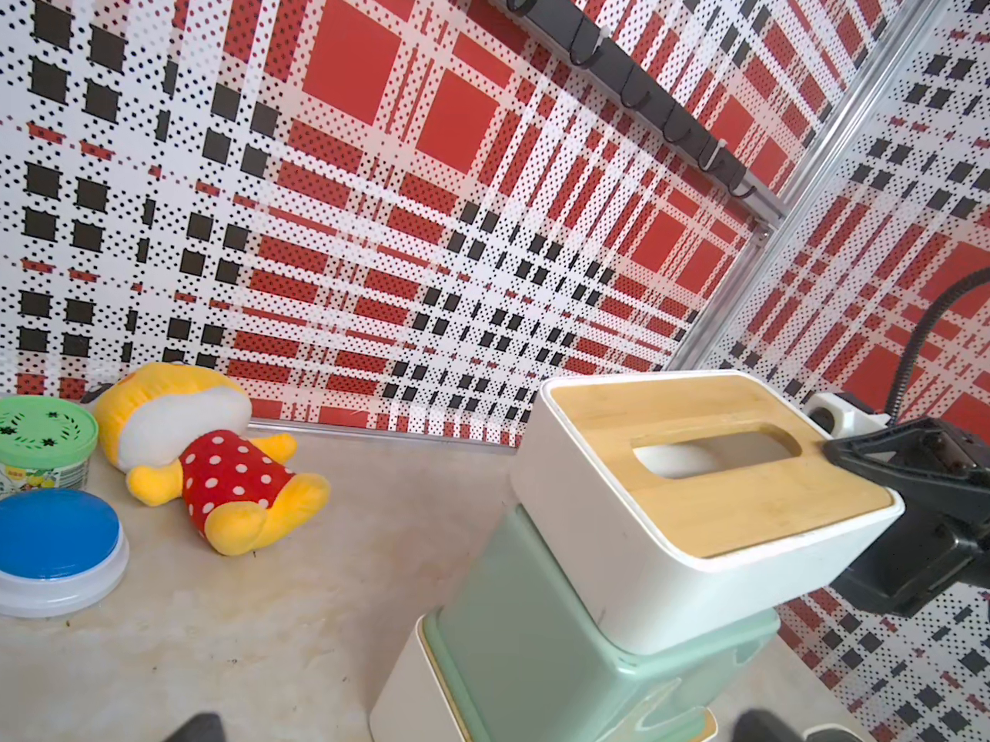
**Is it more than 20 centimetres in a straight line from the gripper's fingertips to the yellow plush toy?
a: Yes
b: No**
a

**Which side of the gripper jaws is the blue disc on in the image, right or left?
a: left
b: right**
a

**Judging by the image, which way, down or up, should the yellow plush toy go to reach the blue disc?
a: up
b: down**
b

